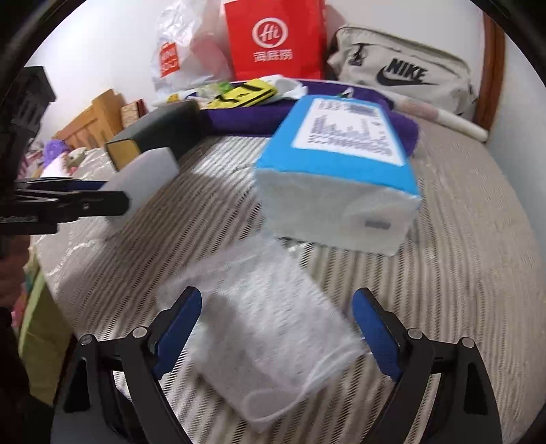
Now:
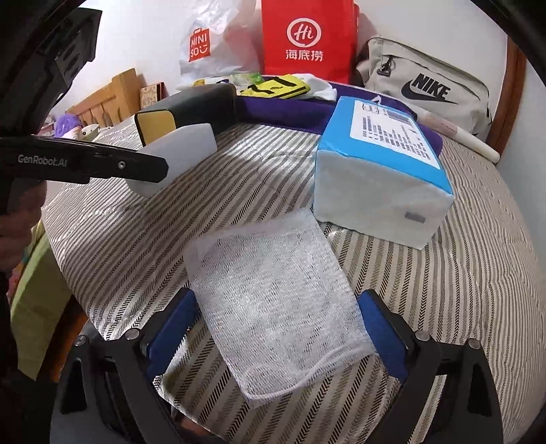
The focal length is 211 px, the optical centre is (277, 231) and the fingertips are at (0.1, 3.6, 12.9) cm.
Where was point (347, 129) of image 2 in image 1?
[291, 137]
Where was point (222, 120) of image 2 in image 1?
[185, 139]
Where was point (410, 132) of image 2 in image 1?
[372, 125]
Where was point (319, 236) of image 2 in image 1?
[283, 253]
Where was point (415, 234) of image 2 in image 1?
[382, 240]
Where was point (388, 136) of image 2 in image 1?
[341, 135]
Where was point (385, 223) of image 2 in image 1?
[345, 233]
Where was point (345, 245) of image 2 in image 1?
[303, 260]
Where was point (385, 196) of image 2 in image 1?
[339, 206]
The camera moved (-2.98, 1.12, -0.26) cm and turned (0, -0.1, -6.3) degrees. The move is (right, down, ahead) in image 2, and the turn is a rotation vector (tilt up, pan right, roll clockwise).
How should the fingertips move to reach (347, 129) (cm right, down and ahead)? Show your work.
Same point in image 1: (291, 137)
Lens distortion: too large to triangulate
Depth by eye ≈ 12.2 cm
Right of the camera ≈ 4.7 cm
Down from the camera ≈ -6.8 cm
From the fingertips = (right, down, depth) - fingertips = (4.7, -6.8, 12.2) - (0.1, 3.6, 12.9) = (4.6, -10.4, -0.7) cm
Would the fingertips close on that exact spot? no
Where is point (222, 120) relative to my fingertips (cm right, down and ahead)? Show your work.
Same point in image 1: (185, 139)
Lens distortion: too large to triangulate
Depth by eye ≈ 24.1 cm
Right of the camera ≈ -7.1 cm
Down from the camera ≈ -14.5 cm
From the fingertips = (right, down, depth) - fingertips = (-7.1, -14.5, 24.1) - (0.1, 3.6, 12.9) = (-7.2, -18.1, 11.2) cm
Would the fingertips close on that exact spot? no
